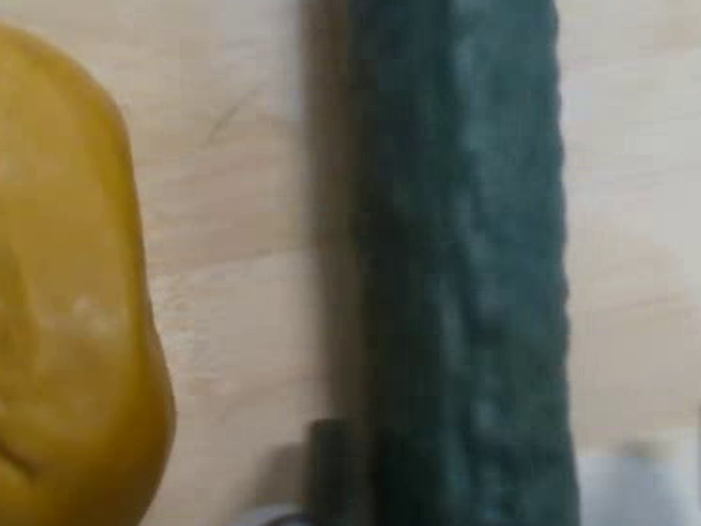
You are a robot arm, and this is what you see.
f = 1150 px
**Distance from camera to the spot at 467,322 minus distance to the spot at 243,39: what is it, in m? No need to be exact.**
around -0.04 m

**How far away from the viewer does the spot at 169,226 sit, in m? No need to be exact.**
around 0.21 m

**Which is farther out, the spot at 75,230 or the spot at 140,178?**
the spot at 140,178

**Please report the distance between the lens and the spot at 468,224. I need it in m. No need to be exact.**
around 0.18 m

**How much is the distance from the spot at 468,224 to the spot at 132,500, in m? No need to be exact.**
around 0.06 m

